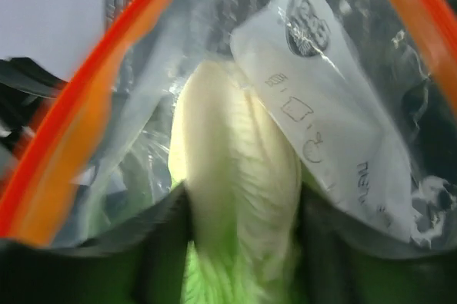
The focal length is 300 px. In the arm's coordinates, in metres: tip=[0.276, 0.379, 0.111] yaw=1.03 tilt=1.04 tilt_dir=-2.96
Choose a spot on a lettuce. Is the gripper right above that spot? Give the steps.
Lettuce: at (231, 153)
Going straight down, the gripper lands at: (348, 159)
Gap right in the picture ≈ 0.012 m (as if seen from straight overhead; perspective puts the point's pixel left of the landing spot)
Gap up in the picture ≈ 0.021 m
Picture right, in the arm's axes = (cos(yaw), sin(yaw)) = (cos(1.03), sin(1.03)) = (0.515, 0.857)
Picture up, in the arm's axes = (-sin(yaw), cos(yaw)) = (-0.857, 0.515)
Move = gap right · picture right + gap up · picture up = 0.012 · (0.515, 0.857) + 0.021 · (-0.857, 0.515) = (-0.012, 0.021) m
New position = tip + move = (0.276, 0.379) + (-0.012, 0.021) = (0.264, 0.400) m
Distance to move = √((-0.012)² + 0.021²) = 0.024 m
Lined up (within 0.02 m)? 0.024 ≥ 0.02, so no
